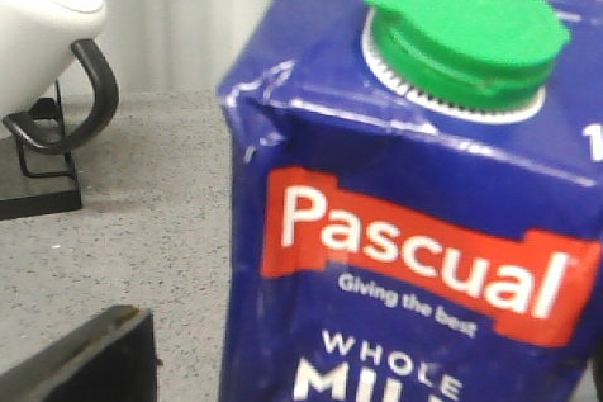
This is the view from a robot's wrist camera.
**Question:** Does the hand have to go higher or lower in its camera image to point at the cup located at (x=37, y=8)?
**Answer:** up

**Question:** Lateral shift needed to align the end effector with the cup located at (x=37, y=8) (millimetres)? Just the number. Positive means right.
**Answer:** -146

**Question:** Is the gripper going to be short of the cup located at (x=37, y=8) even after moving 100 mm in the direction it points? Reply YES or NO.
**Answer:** YES

